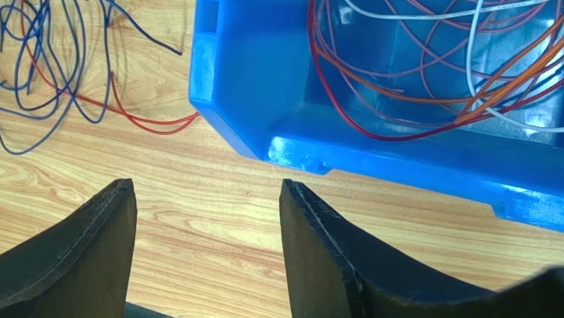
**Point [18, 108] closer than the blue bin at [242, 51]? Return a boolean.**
False

